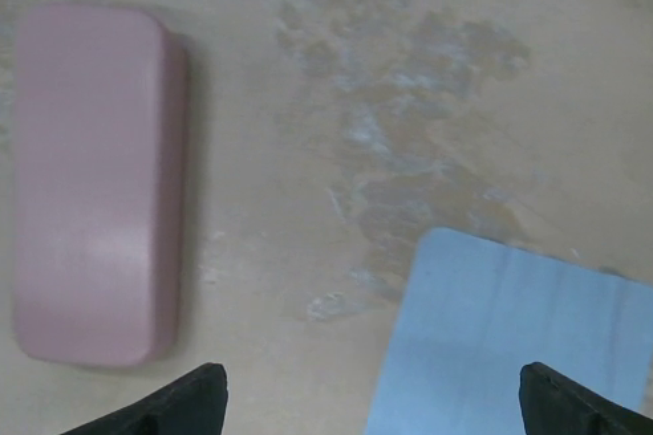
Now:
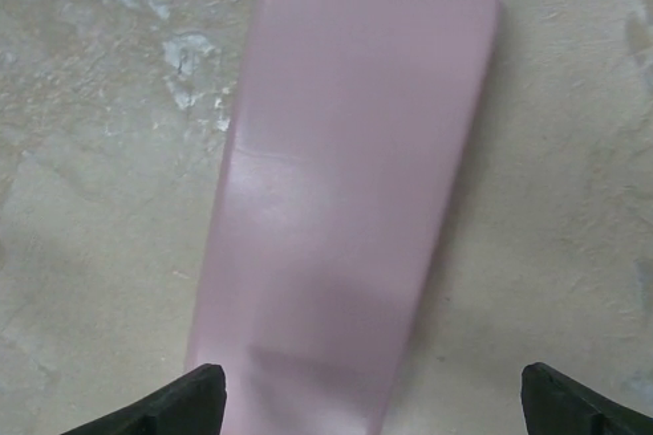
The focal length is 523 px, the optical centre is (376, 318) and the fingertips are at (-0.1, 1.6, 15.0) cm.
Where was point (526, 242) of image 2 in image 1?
[249, 187]
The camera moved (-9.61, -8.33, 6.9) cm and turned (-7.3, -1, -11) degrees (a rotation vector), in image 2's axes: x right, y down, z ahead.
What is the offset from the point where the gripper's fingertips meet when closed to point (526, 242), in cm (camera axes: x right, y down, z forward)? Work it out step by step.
Match in image 1: (249, 187)
Lens distortion: small
Without the rotation = (249, 187) rotated by (7.3, 1, 11) degrees = (288, 92)
Parallax in x = 288 - 526 = -238 px
Pixels from centre = 288 - 376 = -88 px
Depth = (focal length * move right - pixels from centre * move ahead) / parallax = (523 * (-9.61) - (-88) * 6.9) / (-238) = (-5026.03 - (-607.2)) / (-238) = -4418.83 / (-238) = 18.6 cm
Right of the camera = (x - centre x) * depth / focal length = (526 - 376) * 18.6 / 523 = 5.3 cm
Down from the camera = (y - centre y) * depth / focal length = (242 - 318) * 18.6 / 523 = -2.7 cm
Offset = (right, down, depth) - fingertips = (5.3, -2.7, 18.6) - (-0.1, 1.6, 15.0) = (5.4, -4.3, 3.6) cm
If I closed now, would that point be between the fingertips? no
